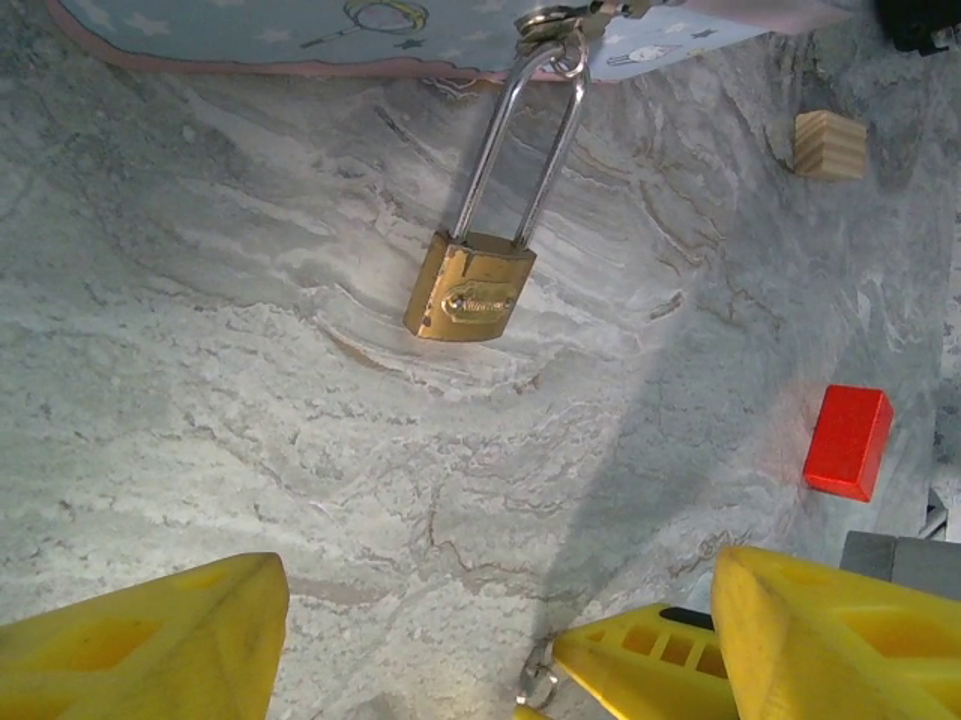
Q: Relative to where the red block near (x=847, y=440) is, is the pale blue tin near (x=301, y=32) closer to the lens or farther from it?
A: Closer.
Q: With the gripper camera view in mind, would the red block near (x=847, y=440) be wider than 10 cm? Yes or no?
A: No.
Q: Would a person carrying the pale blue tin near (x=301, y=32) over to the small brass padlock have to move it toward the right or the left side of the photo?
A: Right.
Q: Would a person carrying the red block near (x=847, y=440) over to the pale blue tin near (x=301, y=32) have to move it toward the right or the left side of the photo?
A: Left.
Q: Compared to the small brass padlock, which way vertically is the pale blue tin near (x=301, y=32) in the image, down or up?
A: Up.
